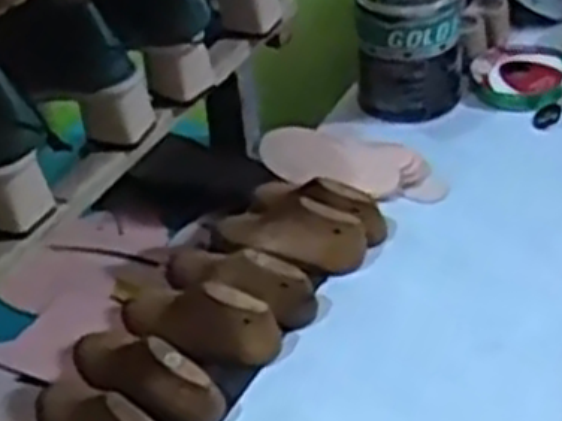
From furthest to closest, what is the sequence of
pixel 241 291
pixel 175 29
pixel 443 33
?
pixel 443 33 > pixel 175 29 > pixel 241 291

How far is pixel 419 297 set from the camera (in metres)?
0.92

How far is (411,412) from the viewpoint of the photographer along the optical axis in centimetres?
81.4

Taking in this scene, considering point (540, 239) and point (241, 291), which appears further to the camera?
point (540, 239)

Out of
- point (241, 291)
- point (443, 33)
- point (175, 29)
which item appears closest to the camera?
point (241, 291)

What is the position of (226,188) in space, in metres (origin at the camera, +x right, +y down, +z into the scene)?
(-0.058, -0.023, 1.163)

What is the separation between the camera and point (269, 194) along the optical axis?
3.315 ft

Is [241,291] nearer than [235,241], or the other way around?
[241,291]

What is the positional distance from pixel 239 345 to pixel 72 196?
0.18 m

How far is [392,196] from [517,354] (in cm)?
20.6

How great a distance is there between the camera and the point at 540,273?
930 mm

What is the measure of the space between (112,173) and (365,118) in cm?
29.0

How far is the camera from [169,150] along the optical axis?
4.123ft

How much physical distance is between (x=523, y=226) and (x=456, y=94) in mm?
200

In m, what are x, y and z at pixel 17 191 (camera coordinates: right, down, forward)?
(-0.197, -0.014, 0.830)

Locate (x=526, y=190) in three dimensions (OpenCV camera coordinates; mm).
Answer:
(233, -19, 1004)

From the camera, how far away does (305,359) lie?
858 mm

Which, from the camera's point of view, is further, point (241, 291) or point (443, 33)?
point (443, 33)

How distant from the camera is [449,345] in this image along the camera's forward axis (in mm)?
869

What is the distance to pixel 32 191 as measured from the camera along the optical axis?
0.83 meters

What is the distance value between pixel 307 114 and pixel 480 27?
1491 millimetres

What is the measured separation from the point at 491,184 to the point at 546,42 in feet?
0.73

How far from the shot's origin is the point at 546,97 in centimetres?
108.2
